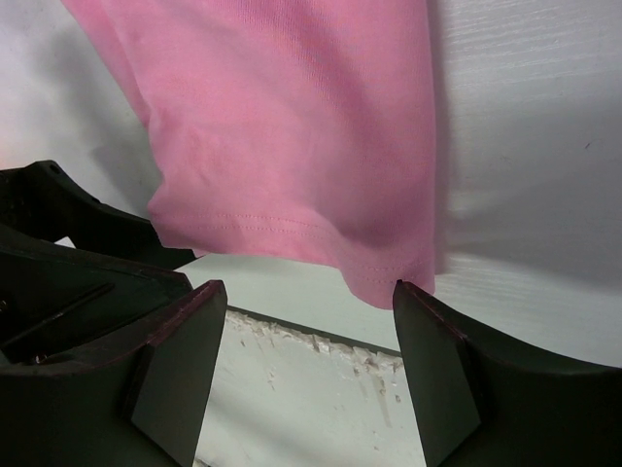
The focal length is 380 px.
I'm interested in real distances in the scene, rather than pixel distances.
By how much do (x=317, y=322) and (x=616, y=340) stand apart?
0.500 ft

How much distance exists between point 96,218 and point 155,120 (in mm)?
96

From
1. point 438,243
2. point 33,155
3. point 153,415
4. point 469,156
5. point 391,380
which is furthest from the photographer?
point 33,155

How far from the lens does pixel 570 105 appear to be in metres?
0.108

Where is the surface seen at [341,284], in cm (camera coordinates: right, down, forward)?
(1.9, 2.9, 21.0)

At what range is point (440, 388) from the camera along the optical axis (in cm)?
9.3

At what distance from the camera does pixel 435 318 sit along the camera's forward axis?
0.319 ft

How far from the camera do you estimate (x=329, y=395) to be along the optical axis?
0.957 ft

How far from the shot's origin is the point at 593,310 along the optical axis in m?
0.140

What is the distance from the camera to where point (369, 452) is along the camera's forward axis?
315 mm

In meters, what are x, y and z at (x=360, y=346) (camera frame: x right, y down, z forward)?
(0.033, 0.072, 0.240)

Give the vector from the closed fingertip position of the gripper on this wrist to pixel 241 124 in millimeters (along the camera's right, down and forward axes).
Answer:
(-29, -67, 16)

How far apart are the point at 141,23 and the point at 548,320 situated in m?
0.207

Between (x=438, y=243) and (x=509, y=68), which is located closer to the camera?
(x=509, y=68)

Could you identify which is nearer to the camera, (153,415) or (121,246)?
(153,415)

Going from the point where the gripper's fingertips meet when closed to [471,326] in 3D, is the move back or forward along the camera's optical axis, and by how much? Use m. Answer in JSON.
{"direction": "back", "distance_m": 0.057}

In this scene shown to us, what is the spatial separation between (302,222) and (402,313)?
68mm

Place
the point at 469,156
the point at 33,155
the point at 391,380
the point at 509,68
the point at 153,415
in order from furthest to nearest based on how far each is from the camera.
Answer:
the point at 33,155 → the point at 391,380 → the point at 469,156 → the point at 509,68 → the point at 153,415

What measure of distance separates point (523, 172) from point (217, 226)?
14.1cm

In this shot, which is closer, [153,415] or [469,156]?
[153,415]

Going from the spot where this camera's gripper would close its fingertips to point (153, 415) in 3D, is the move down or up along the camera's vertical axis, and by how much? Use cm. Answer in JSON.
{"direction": "down", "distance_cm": 1.9}

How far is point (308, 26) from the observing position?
0.390 feet

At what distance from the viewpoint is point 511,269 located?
0.147m

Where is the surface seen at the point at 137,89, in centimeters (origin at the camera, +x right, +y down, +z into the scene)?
(-8.3, -7.0, 18.6)

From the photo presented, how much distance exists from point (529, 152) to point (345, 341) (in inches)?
6.40

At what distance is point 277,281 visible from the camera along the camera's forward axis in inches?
9.54

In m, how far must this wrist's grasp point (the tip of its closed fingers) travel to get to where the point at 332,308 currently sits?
0.084
